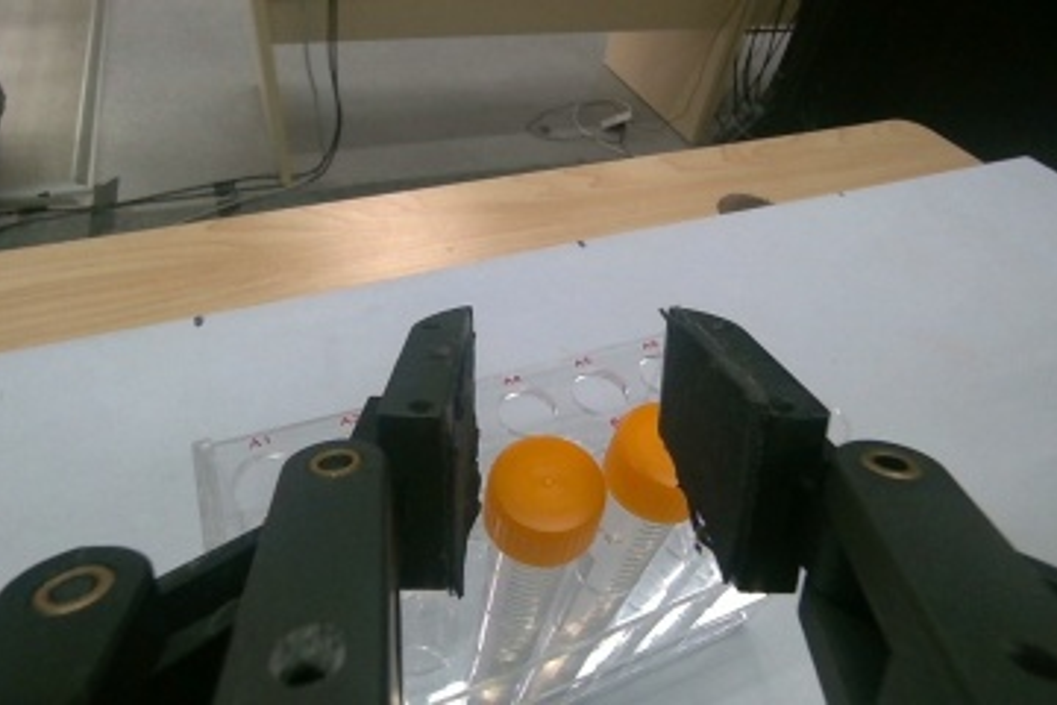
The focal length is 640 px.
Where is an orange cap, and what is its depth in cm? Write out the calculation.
Location: (544, 480)
Edges: (544, 436), (544, 565)
Span in the image = 565 − 436 = 129 px
True span ≈ 2.2 cm
Depth = focal length × true span ÷ span in the image = 640 × 2.2 ÷ 129 = 10.9 cm
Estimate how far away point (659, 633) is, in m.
0.20
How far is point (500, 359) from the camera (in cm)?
29.1
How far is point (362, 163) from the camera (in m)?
1.64
